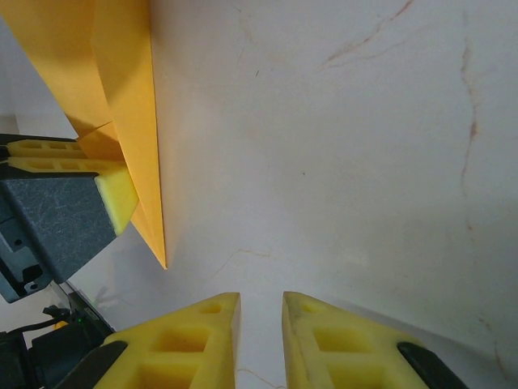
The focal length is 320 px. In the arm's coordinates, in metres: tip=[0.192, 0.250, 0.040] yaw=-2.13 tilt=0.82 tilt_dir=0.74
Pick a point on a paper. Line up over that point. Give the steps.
Paper: at (108, 83)
Going straight down, the gripper lands at: (322, 273)
Error right in the image ≈ -0.104 m
Error up in the image ≈ 0.068 m
Image right, in the arm's axes = (cos(yaw), sin(yaw)) = (cos(-2.13), sin(-2.13)) = (-0.531, -0.848)
Image up, in the arm's axes = (-sin(yaw), cos(yaw)) = (0.848, -0.531)
Move = error right × image right + error up × image up = -0.104 × (-0.531, -0.848) + 0.068 × (0.848, -0.531) = (0.113, 0.052) m
Target = tip + move = (0.192, 0.250) + (0.113, 0.052) = (0.305, 0.302) m
Distance to move = √(0.113² + 0.052²) = 0.124 m
Lined up before the move (within 0.02 m)? 0.124 ≥ 0.02, so no
